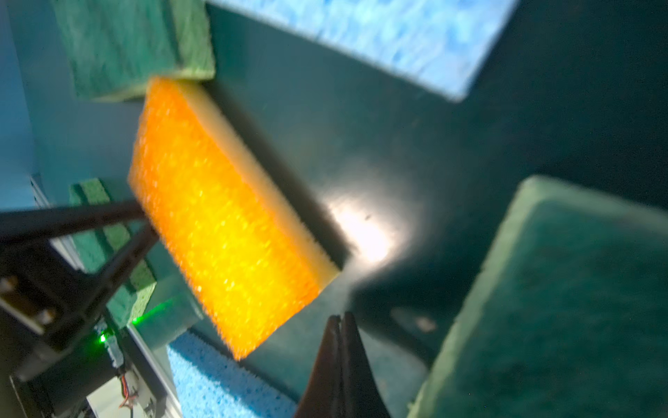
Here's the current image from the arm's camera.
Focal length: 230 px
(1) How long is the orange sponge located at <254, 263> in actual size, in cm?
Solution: 10.7 cm
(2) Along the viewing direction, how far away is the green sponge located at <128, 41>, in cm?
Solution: 10.6 cm
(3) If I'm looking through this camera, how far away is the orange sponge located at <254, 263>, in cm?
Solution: 9.2 cm
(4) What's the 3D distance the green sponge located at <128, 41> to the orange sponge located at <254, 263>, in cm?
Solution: 11.0 cm
